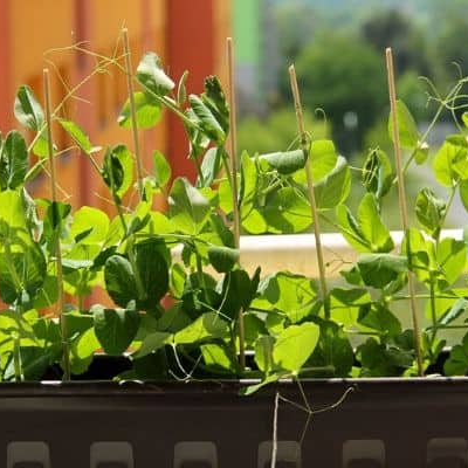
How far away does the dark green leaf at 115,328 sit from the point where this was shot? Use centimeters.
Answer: I'd estimate 136.5 centimeters.
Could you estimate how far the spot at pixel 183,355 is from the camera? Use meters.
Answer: Around 1.409 meters.
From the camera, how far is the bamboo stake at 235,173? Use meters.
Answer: Roughly 1.371 meters.
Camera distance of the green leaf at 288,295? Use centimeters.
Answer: Approximately 142.5 centimeters.
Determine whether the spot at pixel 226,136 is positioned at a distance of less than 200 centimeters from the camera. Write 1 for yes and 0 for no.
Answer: 1
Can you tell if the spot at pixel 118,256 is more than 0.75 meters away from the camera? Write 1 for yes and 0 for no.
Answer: 1
